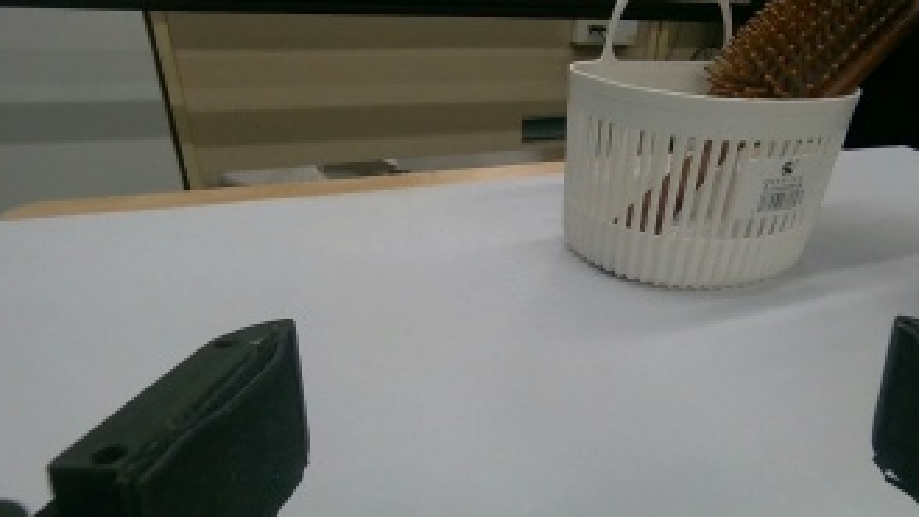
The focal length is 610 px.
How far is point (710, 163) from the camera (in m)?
0.285
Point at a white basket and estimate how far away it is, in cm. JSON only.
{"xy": [705, 180], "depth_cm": 29.0}
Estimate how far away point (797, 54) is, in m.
0.333
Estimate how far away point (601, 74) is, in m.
0.347
